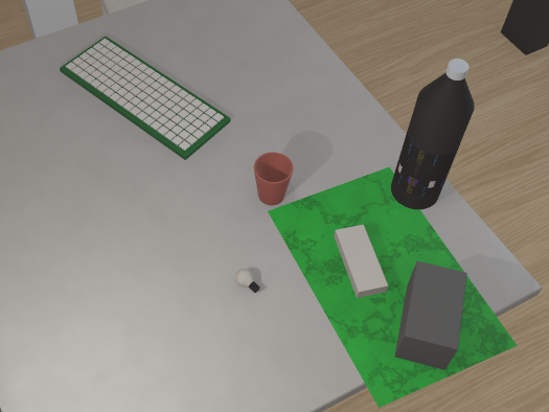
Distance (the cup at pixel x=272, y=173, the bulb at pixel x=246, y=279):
0.22 metres
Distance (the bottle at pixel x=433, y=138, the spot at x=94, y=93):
0.68 metres
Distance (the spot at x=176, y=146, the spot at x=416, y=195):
0.45 metres
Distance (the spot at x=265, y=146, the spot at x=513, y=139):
1.48 metres
